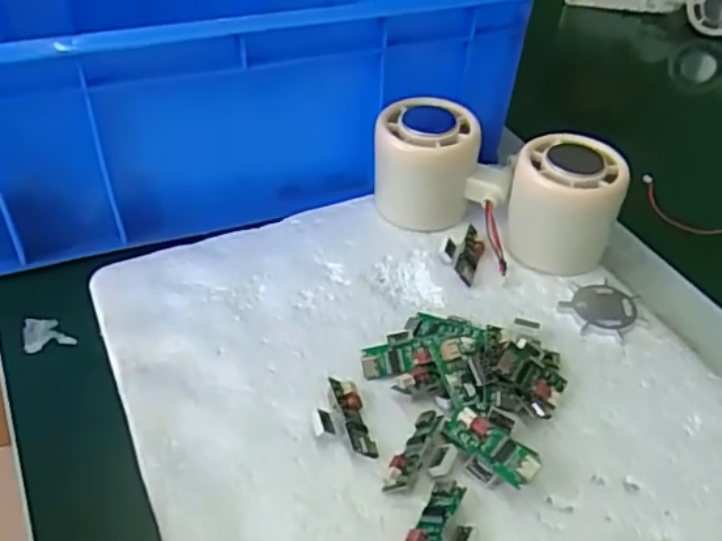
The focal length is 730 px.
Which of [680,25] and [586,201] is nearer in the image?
[586,201]

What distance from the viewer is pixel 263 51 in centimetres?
35.9

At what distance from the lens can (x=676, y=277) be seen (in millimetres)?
402

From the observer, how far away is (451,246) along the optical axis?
1.250 ft

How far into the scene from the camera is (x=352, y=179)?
1.448 feet

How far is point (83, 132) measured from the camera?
36.1cm

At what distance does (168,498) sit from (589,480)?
167 millimetres

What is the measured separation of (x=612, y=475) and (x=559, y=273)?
0.391 feet

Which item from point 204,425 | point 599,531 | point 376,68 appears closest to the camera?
point 599,531

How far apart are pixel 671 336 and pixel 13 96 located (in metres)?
0.327

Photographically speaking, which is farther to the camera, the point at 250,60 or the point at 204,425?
the point at 250,60

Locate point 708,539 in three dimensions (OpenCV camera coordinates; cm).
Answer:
(13.2, 10.2, 27.0)

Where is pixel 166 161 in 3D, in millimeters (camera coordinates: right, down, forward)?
(-106, -60, 406)

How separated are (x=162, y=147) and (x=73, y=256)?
77 mm

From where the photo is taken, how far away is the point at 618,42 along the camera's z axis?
0.695 meters

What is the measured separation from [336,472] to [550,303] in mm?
142

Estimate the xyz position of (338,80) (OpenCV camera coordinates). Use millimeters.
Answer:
(-12, -105, 403)

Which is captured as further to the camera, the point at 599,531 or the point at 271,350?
the point at 271,350

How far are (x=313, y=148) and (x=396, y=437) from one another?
0.738 ft

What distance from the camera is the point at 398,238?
39.7 centimetres

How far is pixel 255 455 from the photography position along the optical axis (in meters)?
0.299

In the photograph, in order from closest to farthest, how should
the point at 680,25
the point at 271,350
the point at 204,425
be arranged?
the point at 204,425 → the point at 271,350 → the point at 680,25

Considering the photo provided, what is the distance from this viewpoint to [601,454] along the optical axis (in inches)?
11.76
